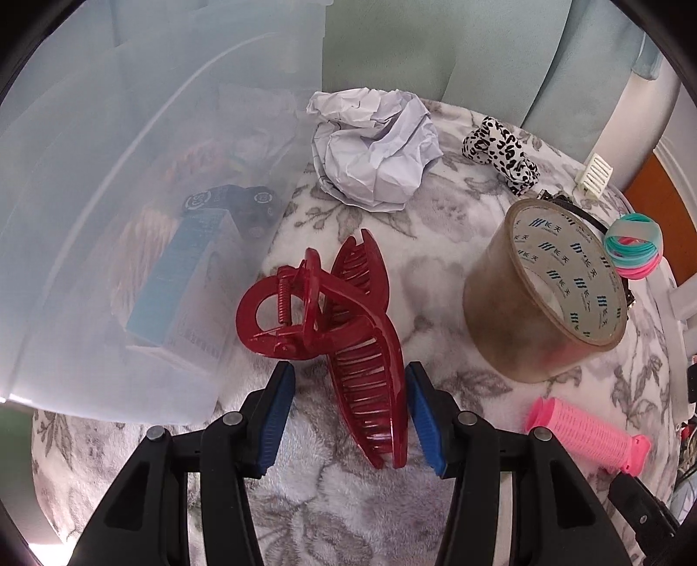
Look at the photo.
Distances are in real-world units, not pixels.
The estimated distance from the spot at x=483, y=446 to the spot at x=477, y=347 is 7.4 cm.
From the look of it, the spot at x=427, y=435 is 7.9 cm from the camera.
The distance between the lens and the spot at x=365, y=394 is 10.7 cm.
